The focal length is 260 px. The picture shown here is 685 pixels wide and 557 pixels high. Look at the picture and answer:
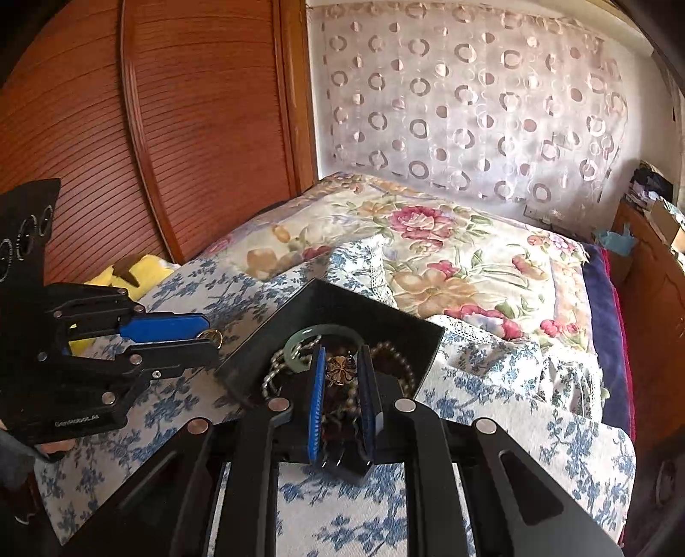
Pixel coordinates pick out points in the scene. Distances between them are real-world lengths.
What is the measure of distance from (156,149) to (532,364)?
1.173 m

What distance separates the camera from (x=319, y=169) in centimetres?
220.3

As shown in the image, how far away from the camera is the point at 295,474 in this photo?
0.529 ft

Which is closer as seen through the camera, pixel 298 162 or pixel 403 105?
pixel 298 162

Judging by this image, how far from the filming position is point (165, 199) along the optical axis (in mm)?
709

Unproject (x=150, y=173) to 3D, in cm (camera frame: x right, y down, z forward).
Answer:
(-60.8, -36.7, 61.8)

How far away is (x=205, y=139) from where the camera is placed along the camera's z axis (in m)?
0.752

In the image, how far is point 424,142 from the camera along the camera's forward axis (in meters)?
1.611

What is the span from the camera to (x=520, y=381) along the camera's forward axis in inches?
16.10

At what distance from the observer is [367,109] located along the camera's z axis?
1.641 m

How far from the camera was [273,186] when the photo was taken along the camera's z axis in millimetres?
1154

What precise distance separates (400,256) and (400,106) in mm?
1398

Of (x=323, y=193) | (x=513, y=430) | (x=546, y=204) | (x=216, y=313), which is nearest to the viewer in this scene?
(x=513, y=430)

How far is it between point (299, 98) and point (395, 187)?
1212 mm

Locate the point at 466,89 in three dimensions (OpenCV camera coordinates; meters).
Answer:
(0.816, -1.298, 1.206)

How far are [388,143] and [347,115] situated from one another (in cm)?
40.9

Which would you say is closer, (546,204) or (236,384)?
(236,384)

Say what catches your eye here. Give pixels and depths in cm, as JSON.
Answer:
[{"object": "bronze flower-shaped brooch", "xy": [341, 366], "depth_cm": 20.3}, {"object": "black box", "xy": [274, 339], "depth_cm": 21.9}]
